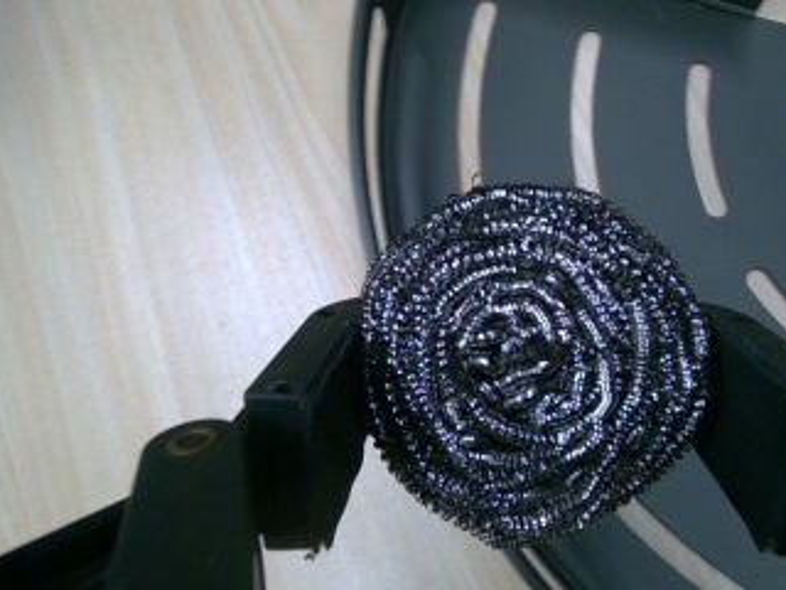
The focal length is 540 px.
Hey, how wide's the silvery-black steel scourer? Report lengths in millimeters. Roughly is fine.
50 mm.
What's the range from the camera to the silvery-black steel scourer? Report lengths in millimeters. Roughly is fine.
73 mm.
